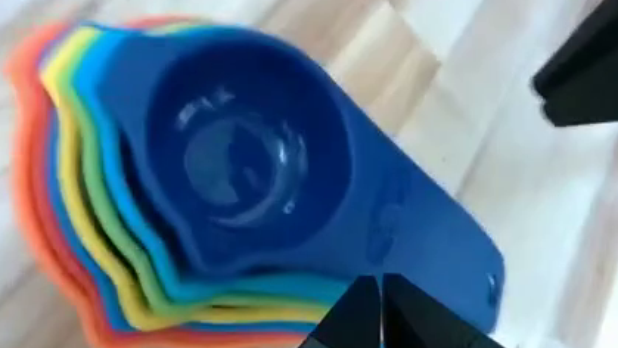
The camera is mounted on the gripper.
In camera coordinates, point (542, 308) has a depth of 25.5 centimetres.
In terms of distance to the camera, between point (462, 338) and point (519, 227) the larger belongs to point (519, 227).
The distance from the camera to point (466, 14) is 27.7 centimetres.
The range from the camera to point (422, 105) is 24.1 centimetres.
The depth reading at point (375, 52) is 23.2 centimetres.
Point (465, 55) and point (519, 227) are 10.1 centimetres apart.
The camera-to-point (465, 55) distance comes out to 26.8 centimetres.
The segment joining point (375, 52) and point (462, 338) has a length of 18.3 centimetres.
